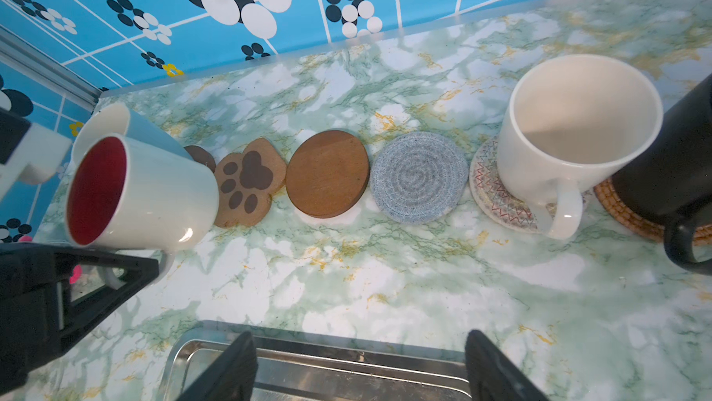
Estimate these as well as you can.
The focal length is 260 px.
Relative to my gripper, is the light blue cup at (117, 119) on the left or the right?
Left!
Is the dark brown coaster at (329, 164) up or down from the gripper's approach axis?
Down
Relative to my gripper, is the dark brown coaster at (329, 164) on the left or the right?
Left!
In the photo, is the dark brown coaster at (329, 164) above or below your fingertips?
Above
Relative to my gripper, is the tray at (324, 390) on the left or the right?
Left!
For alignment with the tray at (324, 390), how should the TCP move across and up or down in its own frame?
Left: 2.9 cm, then down: 18.2 cm
